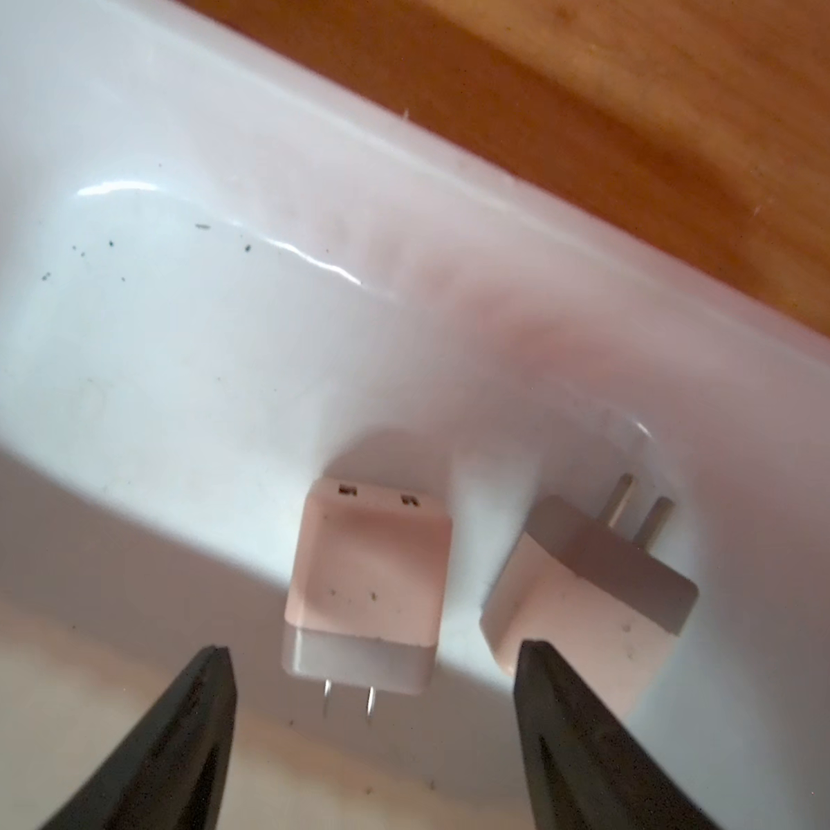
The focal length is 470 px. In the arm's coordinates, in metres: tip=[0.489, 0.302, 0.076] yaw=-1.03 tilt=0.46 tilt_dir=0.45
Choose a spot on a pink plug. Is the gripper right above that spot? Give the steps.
Pink plug: pixel (365, 597)
Where the gripper would land: (372, 614)
Gap right in the image ≈ -0.002 m
Gap up in the image ≈ 0.004 m
Image right, in the arm's axes = (cos(yaw), sin(yaw)) = (cos(-1.03), sin(-1.03)) = (0.515, -0.857)
Image up, in the arm's axes = (-sin(yaw), cos(yaw)) = (0.857, 0.515)
Move = gap right × image right + gap up × image up = -0.002 × (0.515, -0.857) + 0.004 × (0.857, 0.515) = (0.002, 0.004) m
Target = tip + move = (0.489, 0.302) + (0.002, 0.004) = (0.491, 0.306) m
Length of the move = √(0.002² + 0.004²) = 0.004 m
Lined up (within 0.02 m)? 0.004 < 0.02, so yes
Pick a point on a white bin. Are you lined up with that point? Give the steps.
White bin: pixel (85, 215)
Where the gripper would land: (372, 614)
Gap right in the image ≈ -0.085 m
Gap up in the image ≈ 0.102 m
Image right, in the arm's axes = (cos(yaw), sin(yaw)) = (cos(-1.03), sin(-1.03)) = (0.515, -0.857)
Image up, in the arm's axes = (-sin(yaw), cos(yaw)) = (0.857, 0.515)
Move = gap right × image right + gap up × image up = -0.085 × (0.515, -0.857) + 0.102 × (0.857, 0.515) = (0.044, 0.125) m
Target = tip + move = (0.489, 0.302) + (0.044, 0.125) = (0.533, 0.427) m
Length of the move = √(0.044² + 0.125²) = 0.133 m
Lined up (within 0.02 m)? 0.133 ≥ 0.02, so no
